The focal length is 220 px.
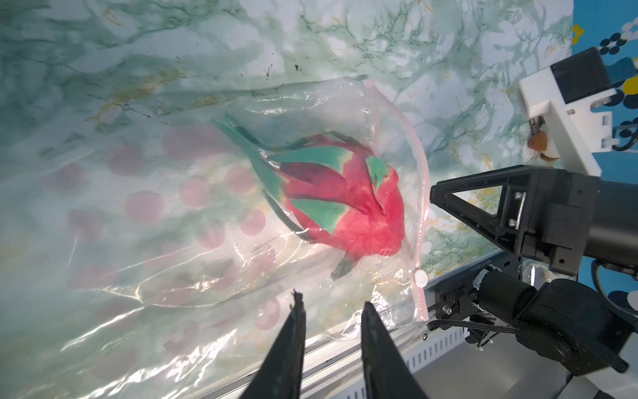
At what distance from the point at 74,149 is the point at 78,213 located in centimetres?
4.7

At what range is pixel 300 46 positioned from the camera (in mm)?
226

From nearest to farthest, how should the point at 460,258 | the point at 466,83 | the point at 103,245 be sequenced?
the point at 103,245, the point at 466,83, the point at 460,258

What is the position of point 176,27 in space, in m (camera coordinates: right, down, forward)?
(-0.129, -0.126, 0.186)

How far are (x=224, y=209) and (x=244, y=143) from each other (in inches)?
2.49

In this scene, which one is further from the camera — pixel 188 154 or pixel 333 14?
pixel 333 14

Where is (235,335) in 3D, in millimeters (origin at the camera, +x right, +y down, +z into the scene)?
(-99, 146, 234)

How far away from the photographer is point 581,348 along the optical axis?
236mm

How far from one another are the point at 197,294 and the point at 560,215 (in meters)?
0.304

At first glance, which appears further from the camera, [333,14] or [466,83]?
[466,83]

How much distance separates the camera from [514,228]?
0.582 feet

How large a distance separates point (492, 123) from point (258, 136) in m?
0.354

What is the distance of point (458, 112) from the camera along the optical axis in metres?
0.320

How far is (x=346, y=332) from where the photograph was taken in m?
0.289

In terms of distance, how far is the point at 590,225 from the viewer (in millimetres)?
154

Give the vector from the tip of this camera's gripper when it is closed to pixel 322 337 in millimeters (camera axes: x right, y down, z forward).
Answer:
(-8, 124, 182)

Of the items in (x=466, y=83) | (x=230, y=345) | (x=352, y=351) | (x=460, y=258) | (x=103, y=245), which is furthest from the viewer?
(x=460, y=258)

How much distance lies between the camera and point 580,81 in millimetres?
161

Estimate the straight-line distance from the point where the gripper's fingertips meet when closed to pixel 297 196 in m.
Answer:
0.091

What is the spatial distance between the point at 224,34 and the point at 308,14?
0.279 feet

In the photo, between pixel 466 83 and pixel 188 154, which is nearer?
pixel 188 154

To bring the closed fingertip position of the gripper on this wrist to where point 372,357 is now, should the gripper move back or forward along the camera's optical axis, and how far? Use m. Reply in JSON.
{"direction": "back", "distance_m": 0.025}

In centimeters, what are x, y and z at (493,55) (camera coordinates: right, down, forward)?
(24.7, -18.6, 33.5)

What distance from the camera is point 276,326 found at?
25.1 centimetres

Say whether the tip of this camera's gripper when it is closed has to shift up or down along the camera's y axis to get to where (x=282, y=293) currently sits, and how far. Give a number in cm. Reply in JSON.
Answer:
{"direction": "down", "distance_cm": 6.0}

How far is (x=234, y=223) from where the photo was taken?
0.724ft

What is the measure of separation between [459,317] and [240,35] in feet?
1.508
